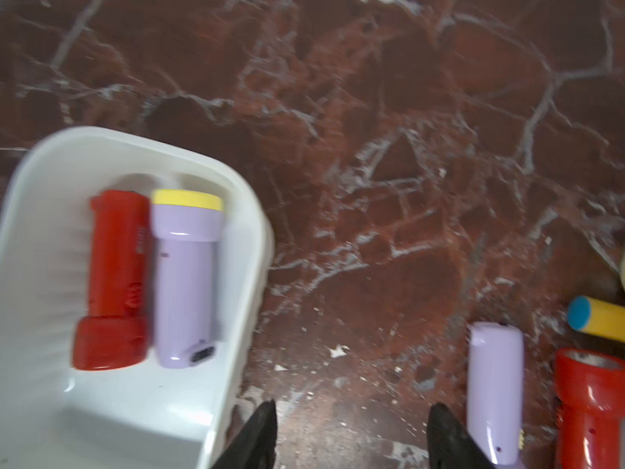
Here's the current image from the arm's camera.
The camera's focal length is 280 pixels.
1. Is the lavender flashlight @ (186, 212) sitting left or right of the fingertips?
Left.
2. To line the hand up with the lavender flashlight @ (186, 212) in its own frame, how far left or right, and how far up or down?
4.6 in left and 0.8 in up.
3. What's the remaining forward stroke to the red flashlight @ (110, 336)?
3.6 in.
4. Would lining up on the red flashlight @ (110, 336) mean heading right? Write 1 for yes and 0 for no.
0
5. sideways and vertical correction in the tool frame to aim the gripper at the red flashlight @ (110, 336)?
6.7 in left and 2.0 in down.
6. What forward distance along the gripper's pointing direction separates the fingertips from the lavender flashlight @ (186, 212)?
5.1 in.
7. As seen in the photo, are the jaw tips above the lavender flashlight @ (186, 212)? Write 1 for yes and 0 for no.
0.
